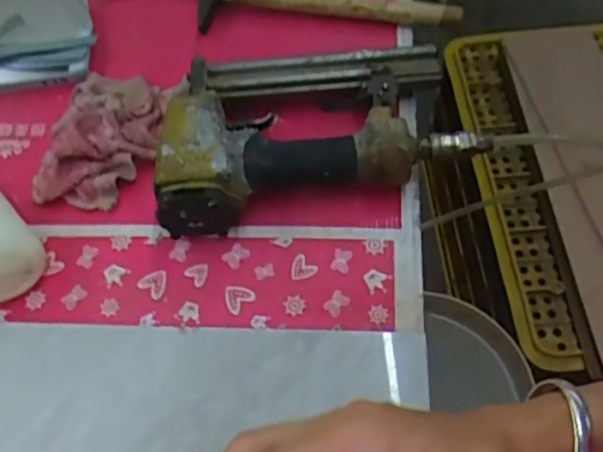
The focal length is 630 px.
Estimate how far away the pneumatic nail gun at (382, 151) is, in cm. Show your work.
Opposite edges: (154, 170), (491, 140)
True span ≈ 27.1 cm
Apparent span = √((491 - 154)² + (170 - 140)²) = 338 px
Depth = focal length · true span / apparent span = 630 · 27.1 / 338 = 50.5 cm
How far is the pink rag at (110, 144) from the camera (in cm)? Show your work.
Opposite edges: (33, 199), (185, 77)
True span ≈ 16.3 cm
Apparent span = √((185 - 33)² + (199 - 77)²) = 195 px
Depth = focal length · true span / apparent span = 630 · 16.3 / 195 = 52.7 cm
